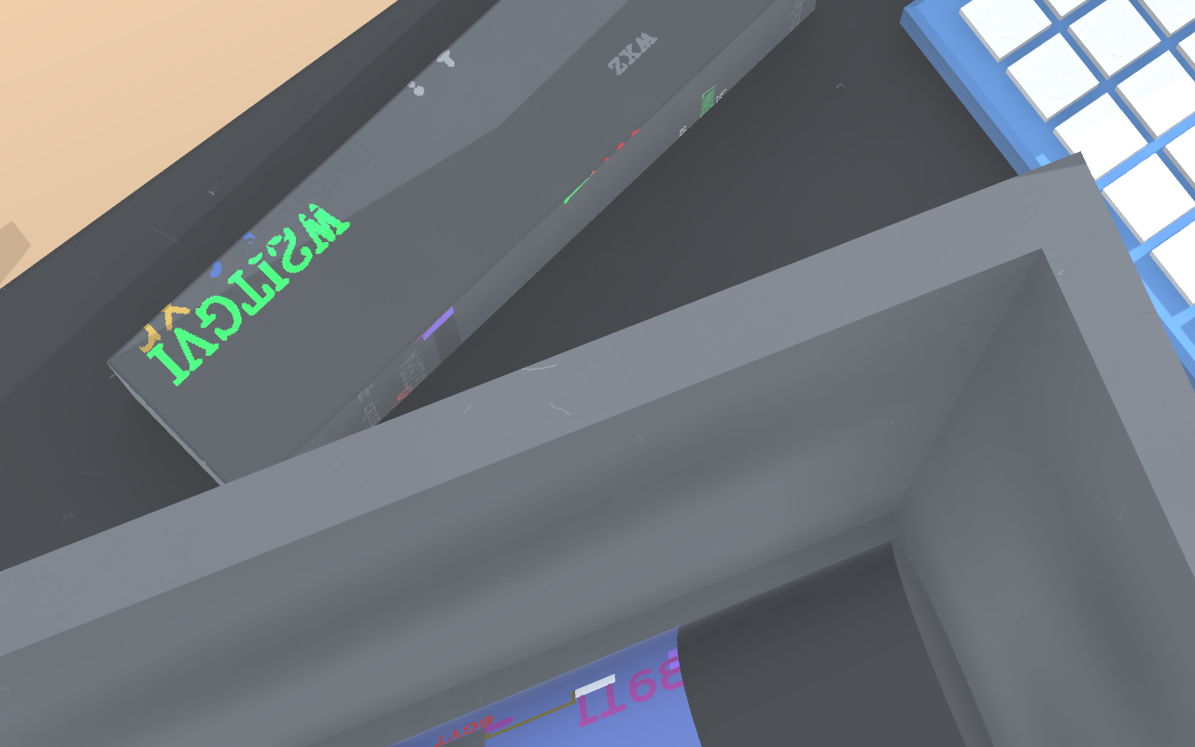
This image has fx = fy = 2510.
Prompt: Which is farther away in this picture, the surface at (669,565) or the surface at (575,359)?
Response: surface at (669,565)

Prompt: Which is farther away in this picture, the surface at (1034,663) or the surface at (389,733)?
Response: surface at (389,733)

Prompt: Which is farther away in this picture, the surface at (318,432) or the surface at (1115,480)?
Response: surface at (318,432)

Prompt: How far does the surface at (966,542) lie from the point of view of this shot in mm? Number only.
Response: 530

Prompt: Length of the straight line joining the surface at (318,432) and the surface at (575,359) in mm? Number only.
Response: 198

